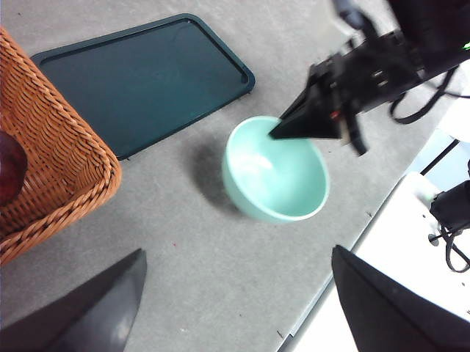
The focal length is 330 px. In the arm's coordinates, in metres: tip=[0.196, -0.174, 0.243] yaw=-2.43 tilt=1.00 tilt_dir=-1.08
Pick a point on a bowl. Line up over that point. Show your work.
Bowl: at (275, 171)
Spot straight below the gripper: (163, 347)
Offset right in the picture ≈ 0.109 m
Offset up in the picture ≈ 0.195 m
Picture right, in the arm's axes = (cos(yaw), sin(yaw)) = (cos(-2.43), sin(-2.43)) = (-0.757, -0.653)
Picture up, in the arm's axes = (-sin(yaw), cos(yaw)) = (0.653, -0.757)
Move = offset right × picture right + offset up × picture up = 0.109 × (-0.757, -0.653) + 0.195 × (0.653, -0.757) = (0.045, -0.219) m
Goal = tip + move = (0.196, -0.174) + (0.045, -0.219) = (0.241, -0.393) m
Length of the move = √(0.045² + (-0.219)²) = 0.224 m
Lined up before moving (within 0.02 m)? 0.224 ≥ 0.02, so no
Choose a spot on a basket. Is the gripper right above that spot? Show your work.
Basket: at (66, 169)
Spot straight below the gripper: (163, 347)
Offset right in the picture ≈ -0.115 m
Offset up in the picture ≈ 0.145 m
Picture right, in the arm's axes = (cos(yaw), sin(yaw)) = (cos(-2.43), sin(-2.43)) = (-0.757, -0.653)
Picture up, in the arm's axes = (-sin(yaw), cos(yaw)) = (0.653, -0.757)
Move = offset right × picture right + offset up × picture up = -0.115 × (-0.757, -0.653) + 0.145 × (0.653, -0.757) = (0.182, -0.035) m
Goal = tip + move = (0.196, -0.174) + (0.182, -0.035) = (0.378, -0.209) m
Length of the move = √(0.182² + (-0.035)²) = 0.185 m
Lined up (within 0.02 m)? 0.185 ≥ 0.02, so no
